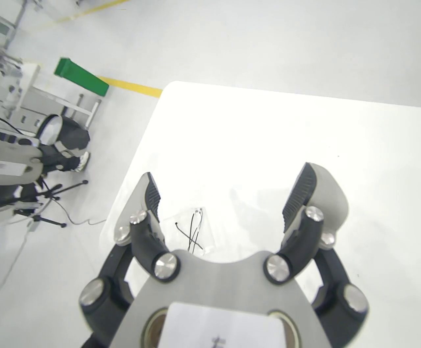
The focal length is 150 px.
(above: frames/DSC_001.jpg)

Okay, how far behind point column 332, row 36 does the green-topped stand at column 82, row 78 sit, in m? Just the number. 0.9
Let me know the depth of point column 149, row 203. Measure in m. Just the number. 0.1
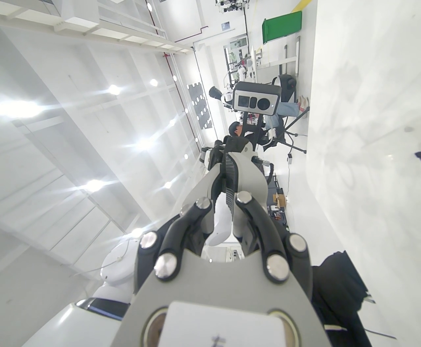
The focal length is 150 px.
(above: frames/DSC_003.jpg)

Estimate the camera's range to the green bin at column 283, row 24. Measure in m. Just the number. 1.8
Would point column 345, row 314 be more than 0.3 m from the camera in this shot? yes
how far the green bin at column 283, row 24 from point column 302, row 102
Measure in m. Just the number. 1.0
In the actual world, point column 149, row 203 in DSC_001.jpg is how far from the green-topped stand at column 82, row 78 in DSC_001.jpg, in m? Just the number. 2.7
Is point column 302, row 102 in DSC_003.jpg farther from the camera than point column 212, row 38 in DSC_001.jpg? yes
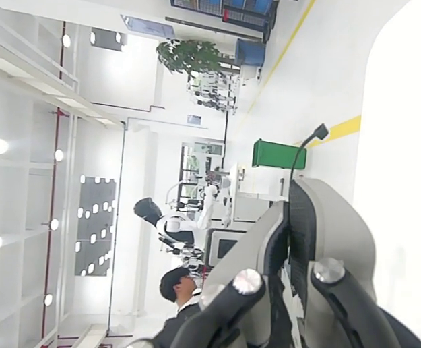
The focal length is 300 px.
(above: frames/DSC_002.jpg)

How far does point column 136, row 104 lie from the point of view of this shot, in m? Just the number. 7.5
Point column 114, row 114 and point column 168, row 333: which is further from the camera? point column 114, row 114
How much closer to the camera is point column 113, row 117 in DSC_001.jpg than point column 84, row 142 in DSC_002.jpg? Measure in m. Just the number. 5.8
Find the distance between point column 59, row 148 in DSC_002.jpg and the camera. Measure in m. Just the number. 7.6
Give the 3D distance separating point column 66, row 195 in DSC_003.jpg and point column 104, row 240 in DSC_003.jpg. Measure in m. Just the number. 1.7
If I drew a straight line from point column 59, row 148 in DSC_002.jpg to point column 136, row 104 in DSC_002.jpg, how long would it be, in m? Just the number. 1.9
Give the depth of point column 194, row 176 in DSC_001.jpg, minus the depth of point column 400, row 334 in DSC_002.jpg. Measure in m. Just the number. 0.3
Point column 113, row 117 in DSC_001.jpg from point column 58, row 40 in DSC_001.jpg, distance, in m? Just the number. 3.5
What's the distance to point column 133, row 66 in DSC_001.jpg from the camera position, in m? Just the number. 1.9
